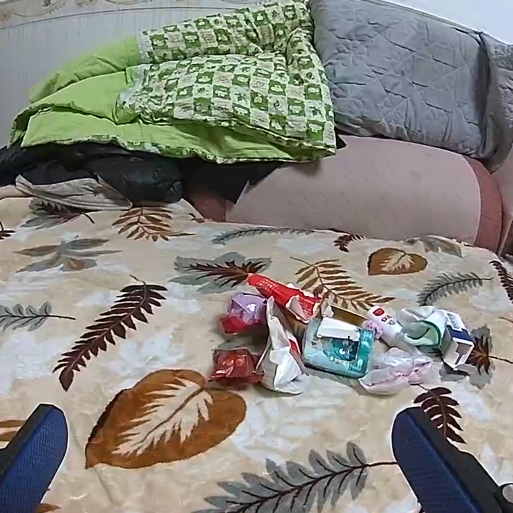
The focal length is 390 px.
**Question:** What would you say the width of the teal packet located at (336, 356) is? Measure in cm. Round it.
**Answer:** Approximately 8 cm.

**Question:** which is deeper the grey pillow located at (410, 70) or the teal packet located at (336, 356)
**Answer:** That would be the grey pillow.

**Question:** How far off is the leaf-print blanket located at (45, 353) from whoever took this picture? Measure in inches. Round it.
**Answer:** It's roughly 16 in from the lens.

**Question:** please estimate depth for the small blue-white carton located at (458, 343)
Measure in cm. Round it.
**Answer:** I'd estimate 45 cm.

